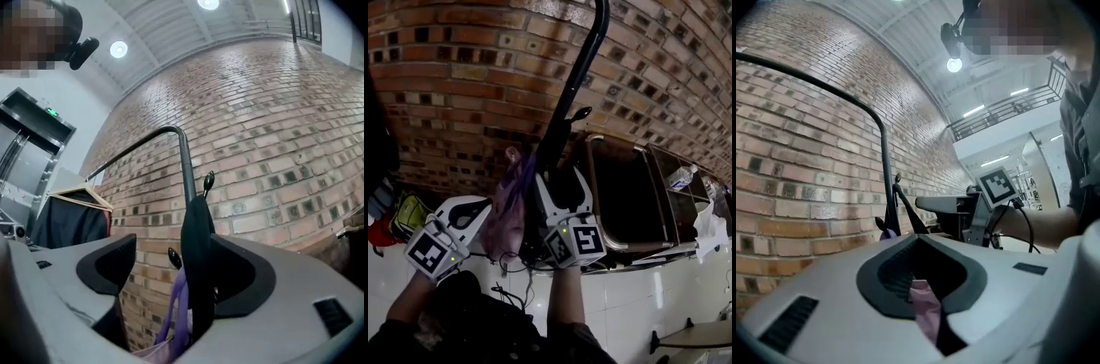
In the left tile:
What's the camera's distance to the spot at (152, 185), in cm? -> 61.2 centimetres
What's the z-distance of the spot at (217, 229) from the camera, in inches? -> 14.9 inches
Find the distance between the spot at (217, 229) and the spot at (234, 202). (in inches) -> 4.8 inches
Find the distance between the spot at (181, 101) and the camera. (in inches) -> 34.6 inches
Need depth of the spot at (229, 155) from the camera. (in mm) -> 474 millimetres
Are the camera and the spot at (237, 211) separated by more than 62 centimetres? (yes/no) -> No
